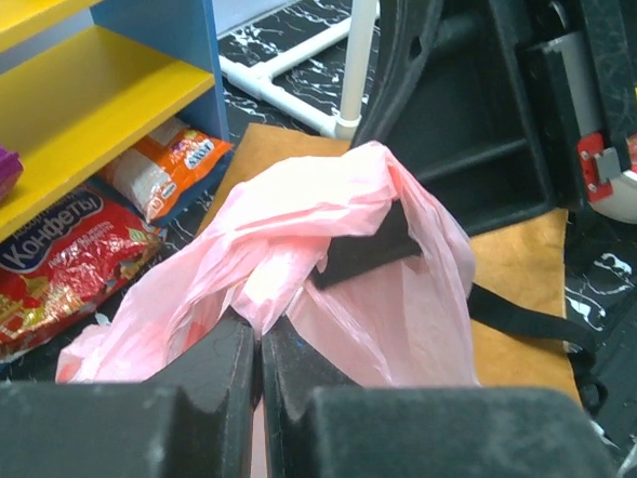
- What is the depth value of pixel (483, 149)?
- Depth: 156 mm.
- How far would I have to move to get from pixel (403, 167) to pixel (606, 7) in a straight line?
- ~66 mm
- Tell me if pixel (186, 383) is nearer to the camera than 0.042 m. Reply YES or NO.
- NO
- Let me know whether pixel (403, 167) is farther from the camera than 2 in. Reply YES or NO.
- YES
